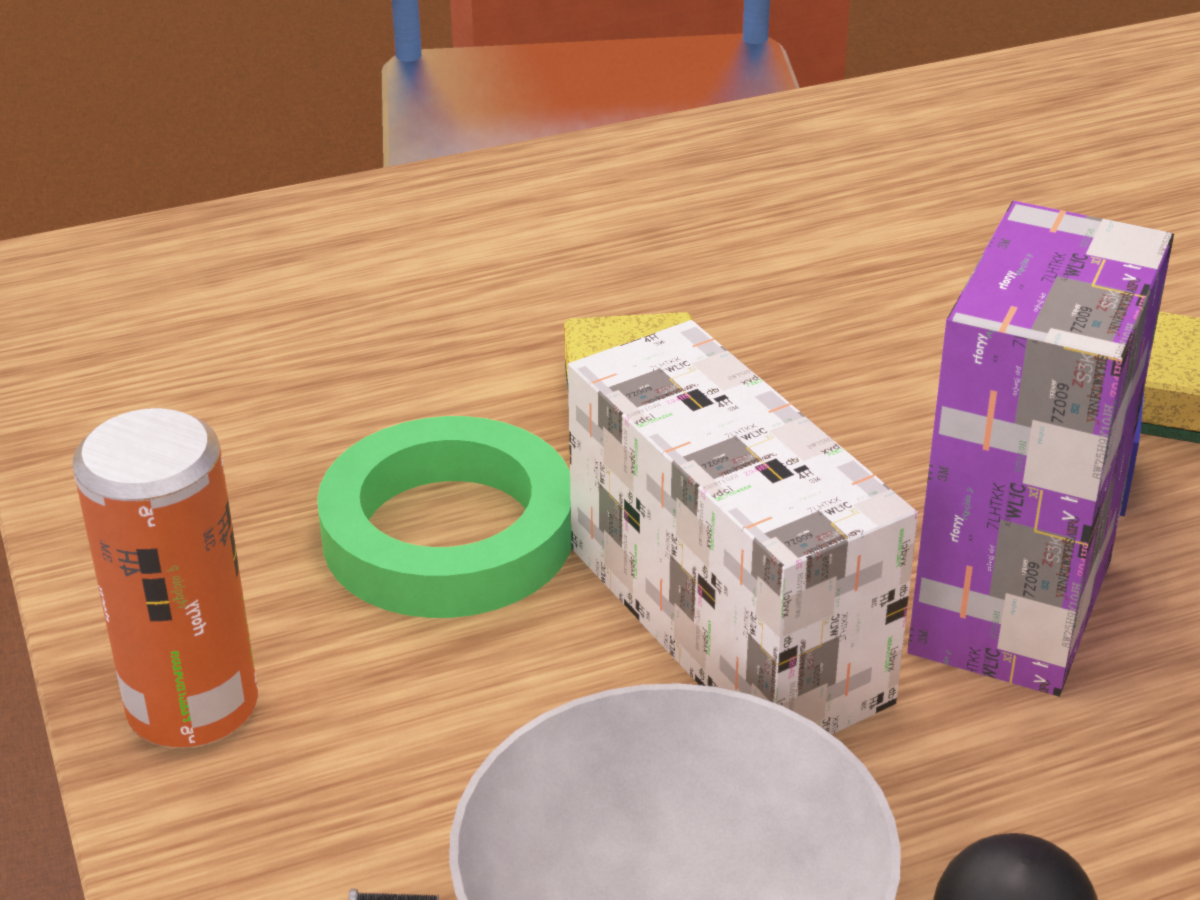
The width across the can works out to 2 inches.
To grasp the roll of tape, the gripper must open about 4 inches.
Measured end to end, the box at (1034, 441) is approximately 7 inches.
